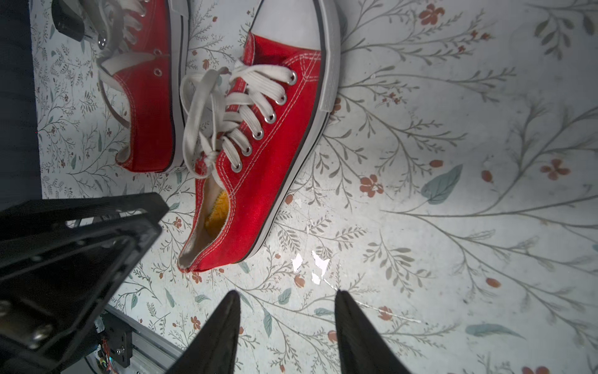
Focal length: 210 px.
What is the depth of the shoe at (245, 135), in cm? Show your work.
Actual span ≈ 10.8 cm
Endpoints: (184, 134), (319, 137)
Span in pixels = √((319 − 184)² + (137 − 134)²) = 135 px
Depth = focal length × actual span / span in pixels = 210 × 10.8 / 135 = 16.8 cm
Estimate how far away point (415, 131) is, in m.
0.16
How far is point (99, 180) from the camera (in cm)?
38.4
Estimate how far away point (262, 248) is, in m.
0.23
